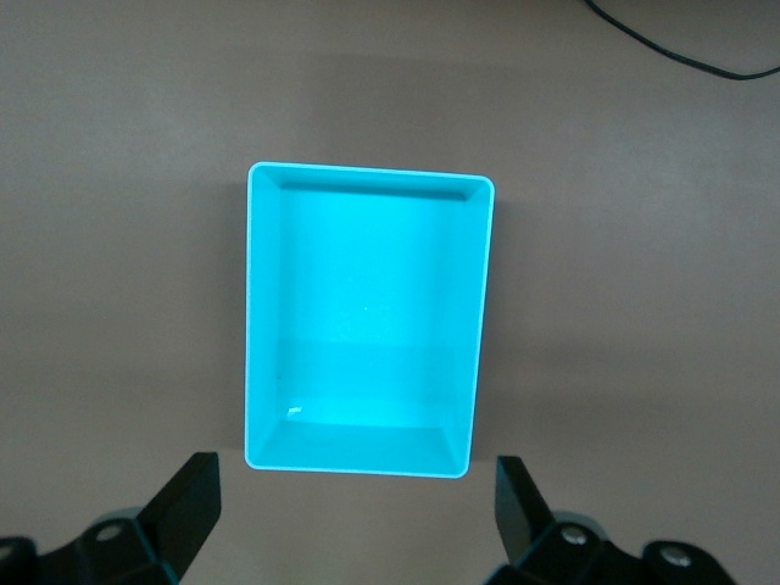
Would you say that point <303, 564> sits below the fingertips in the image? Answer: yes
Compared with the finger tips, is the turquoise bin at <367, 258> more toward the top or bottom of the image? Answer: top
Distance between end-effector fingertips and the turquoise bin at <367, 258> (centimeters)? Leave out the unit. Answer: 40.0
